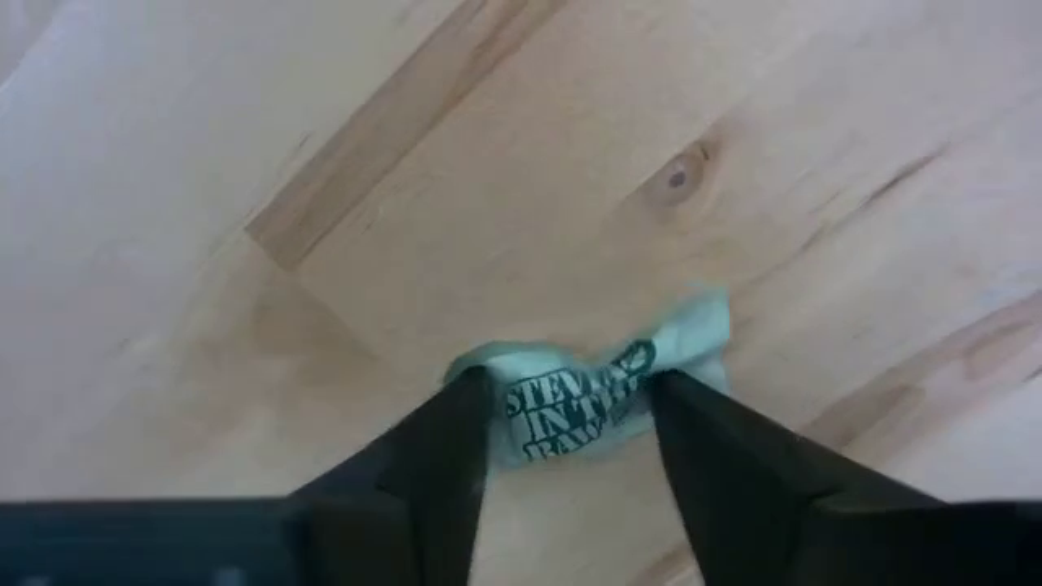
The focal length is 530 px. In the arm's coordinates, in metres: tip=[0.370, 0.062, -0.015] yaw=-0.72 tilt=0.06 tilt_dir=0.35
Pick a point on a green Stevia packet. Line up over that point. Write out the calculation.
Green Stevia packet: pixel (595, 396)
Going straight down, the gripper lands at: (574, 390)
Error right in the picture: about 0.004 m
Error up in the picture: about 0.000 m
Picture right, in the arm's axes = (cos(yaw), sin(yaw)) = (cos(-0.72), sin(-0.72)) = (0.752, -0.659)
Picture up, in the arm's axes = (-sin(yaw), cos(yaw)) = (0.659, 0.752)
Move = error right * picture right + error up * picture up = 0.004 * (0.752, -0.659) + 0.000 * (0.659, 0.752) = (0.003, -0.003) m
Goal = tip + move = (0.370, 0.062) + (0.003, -0.003) = (0.373, 0.059) m
Length of the move = sqrt(0.003^2 + (-0.003)^2) = 0.004 m
Lined up before moving (within 0.02 m)? 0.004 < 0.02, so yes
